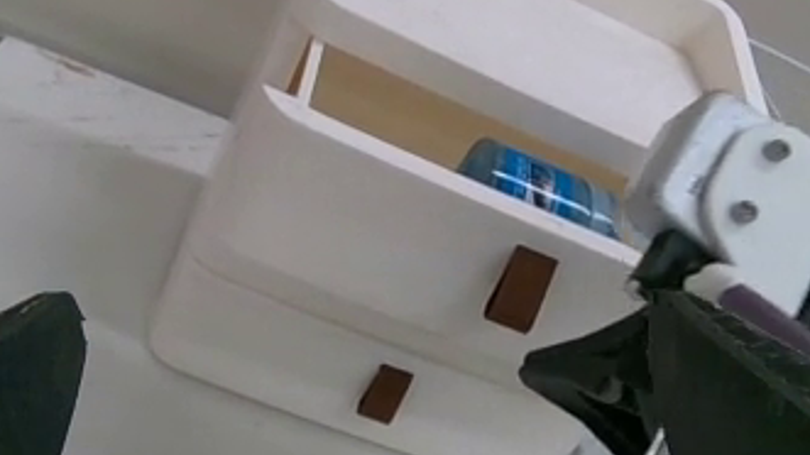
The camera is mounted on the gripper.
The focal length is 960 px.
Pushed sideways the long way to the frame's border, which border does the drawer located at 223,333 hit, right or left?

right

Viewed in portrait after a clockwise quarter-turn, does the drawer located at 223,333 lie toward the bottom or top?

top

